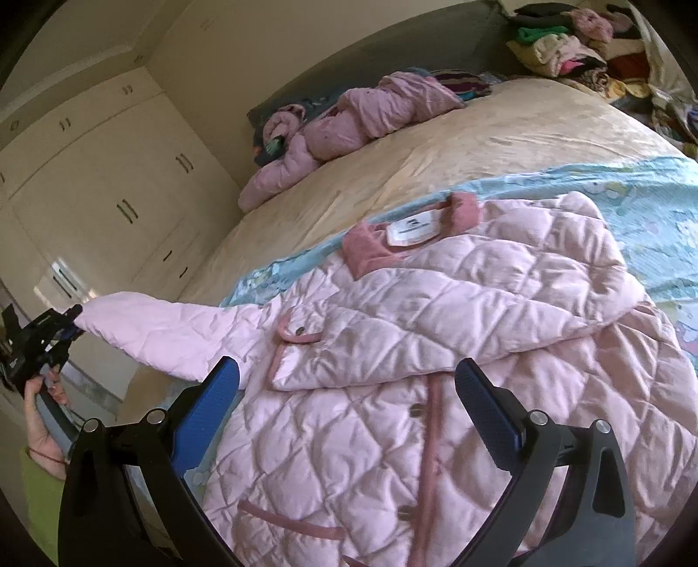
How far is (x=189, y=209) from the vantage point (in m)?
2.085

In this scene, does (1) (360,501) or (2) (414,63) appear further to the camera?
(2) (414,63)

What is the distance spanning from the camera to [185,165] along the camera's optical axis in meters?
2.057

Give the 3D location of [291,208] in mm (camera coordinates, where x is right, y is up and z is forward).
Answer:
(-236, 328, 1075)

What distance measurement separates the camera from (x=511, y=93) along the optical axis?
31.29 inches

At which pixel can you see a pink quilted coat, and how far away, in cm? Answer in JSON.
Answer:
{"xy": [458, 349], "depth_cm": 22.0}

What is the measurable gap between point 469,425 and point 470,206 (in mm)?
306

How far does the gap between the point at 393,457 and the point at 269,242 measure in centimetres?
84.2

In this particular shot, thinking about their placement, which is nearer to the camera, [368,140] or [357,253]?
[357,253]

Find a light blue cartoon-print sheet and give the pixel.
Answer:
(646, 205)

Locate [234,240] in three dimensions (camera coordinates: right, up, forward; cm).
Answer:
(-55.2, 22.7, 122.0)

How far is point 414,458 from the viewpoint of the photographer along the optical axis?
187 millimetres

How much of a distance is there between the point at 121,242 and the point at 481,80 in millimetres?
2579

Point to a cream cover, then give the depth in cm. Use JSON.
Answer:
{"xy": [436, 144], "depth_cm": 73.0}

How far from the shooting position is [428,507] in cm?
14.6

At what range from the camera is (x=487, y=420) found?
0.250 feet

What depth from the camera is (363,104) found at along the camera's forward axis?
3.358ft

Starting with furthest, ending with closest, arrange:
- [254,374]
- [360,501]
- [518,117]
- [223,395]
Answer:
[518,117] → [254,374] → [360,501] → [223,395]

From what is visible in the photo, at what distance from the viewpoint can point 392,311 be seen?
28.6cm

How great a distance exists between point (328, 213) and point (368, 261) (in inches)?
15.86
